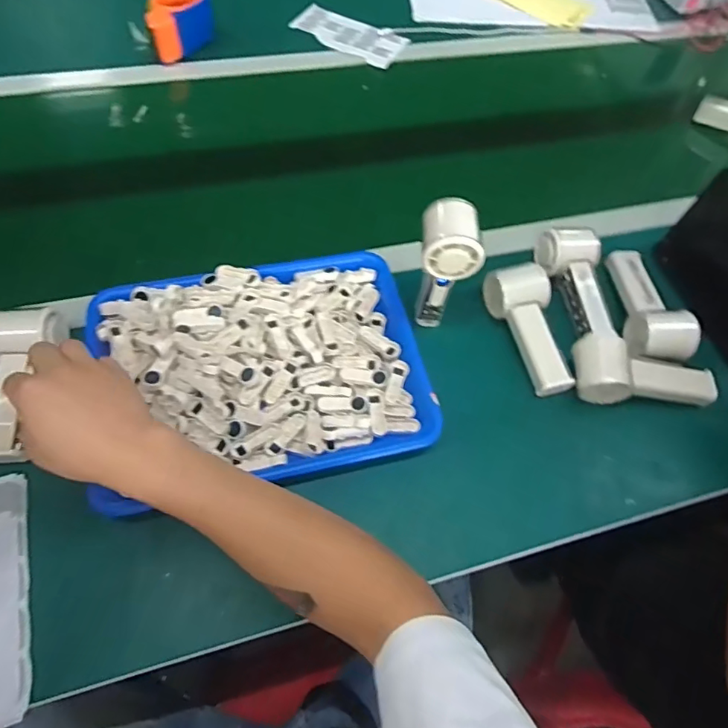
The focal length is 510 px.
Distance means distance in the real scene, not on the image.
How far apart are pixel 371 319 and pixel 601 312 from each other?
26.7 centimetres

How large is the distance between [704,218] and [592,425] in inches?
10.82

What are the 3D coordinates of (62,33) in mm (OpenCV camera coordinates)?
(-551, -605, 936)

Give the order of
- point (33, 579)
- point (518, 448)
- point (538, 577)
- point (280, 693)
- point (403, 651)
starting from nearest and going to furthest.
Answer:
point (403, 651), point (33, 579), point (518, 448), point (280, 693), point (538, 577)

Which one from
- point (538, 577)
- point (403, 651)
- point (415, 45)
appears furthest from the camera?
point (538, 577)

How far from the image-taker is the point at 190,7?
2.652 ft

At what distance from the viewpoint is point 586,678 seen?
0.877m

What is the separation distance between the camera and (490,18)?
96.3cm

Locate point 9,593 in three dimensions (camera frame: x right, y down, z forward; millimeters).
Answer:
(-300, 194, 433)

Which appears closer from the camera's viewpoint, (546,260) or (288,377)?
(288,377)

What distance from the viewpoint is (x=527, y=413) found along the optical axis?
585 millimetres

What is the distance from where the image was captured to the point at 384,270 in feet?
1.990

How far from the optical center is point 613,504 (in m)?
0.514

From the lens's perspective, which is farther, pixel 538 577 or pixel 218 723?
pixel 538 577

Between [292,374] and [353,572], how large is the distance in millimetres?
220

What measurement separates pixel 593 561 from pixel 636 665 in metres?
0.127

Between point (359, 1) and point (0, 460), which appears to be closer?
point (0, 460)

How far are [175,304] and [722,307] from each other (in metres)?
0.612

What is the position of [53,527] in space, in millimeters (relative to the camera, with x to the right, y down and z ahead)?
(-280, 147, 462)

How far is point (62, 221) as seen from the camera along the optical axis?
0.790 metres

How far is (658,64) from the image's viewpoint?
1091 millimetres

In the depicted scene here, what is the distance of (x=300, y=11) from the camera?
90.7cm

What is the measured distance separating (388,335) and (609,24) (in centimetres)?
83.1
